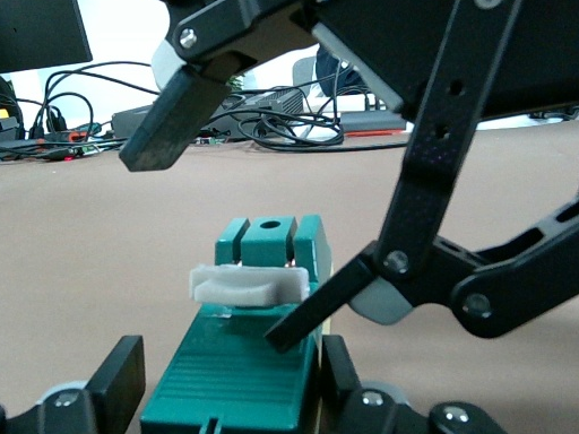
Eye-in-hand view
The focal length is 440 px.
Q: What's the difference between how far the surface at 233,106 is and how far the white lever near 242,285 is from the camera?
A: 54 cm
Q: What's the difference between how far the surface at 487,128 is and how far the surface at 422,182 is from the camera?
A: 48 cm
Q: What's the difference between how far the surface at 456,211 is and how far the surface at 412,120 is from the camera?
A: 21 cm
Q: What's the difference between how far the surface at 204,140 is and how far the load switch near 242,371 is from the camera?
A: 53 cm
